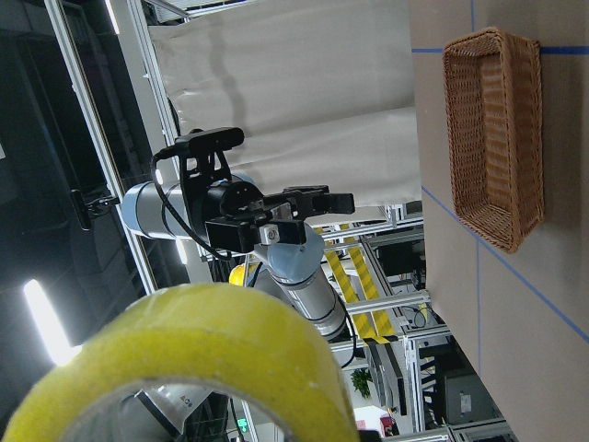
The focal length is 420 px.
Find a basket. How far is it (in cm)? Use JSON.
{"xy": [491, 66], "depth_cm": 74.6}
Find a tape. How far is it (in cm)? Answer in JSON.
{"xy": [227, 338], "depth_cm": 11.1}
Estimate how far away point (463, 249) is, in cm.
105.2
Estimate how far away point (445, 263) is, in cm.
119.9
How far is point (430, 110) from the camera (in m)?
1.116
